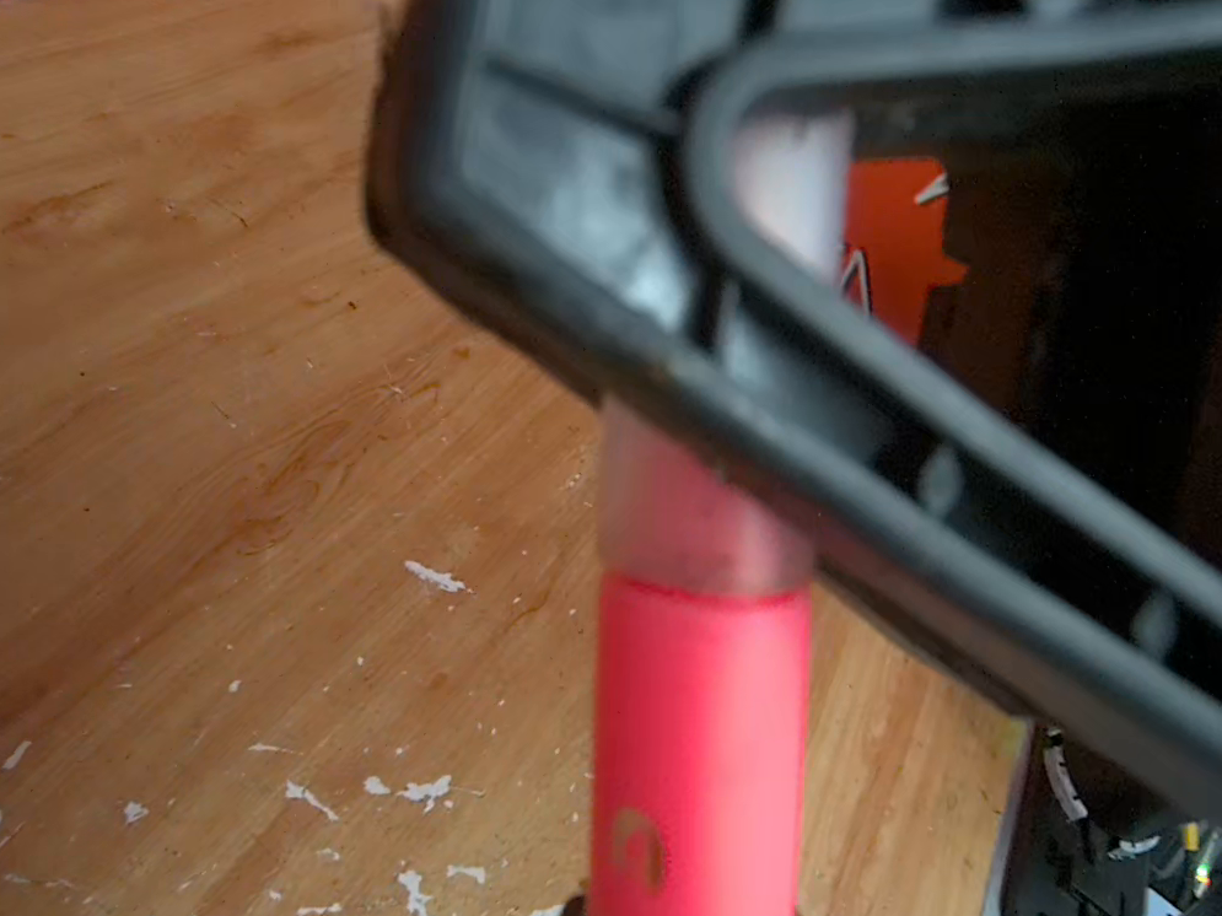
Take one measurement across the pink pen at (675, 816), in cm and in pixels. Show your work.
Real size: about 1.4 cm
Opposite edges: (592, 814), (800, 821)
Size in pixels = sqrt((800 - 592)^2 + (821 - 814)^2) = 208 px
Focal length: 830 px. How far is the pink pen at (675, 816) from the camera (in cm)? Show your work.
Depth = focal length * real size / size in pixels = 830 * 1.4 / 208 = 5.6 cm
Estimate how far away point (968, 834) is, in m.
0.414
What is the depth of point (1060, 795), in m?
0.439
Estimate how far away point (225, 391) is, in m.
0.394
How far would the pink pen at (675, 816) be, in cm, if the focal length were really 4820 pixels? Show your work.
Depth = focal length * real size / size in pixels = 4820 * 1.4 / 208 = 32.4 cm
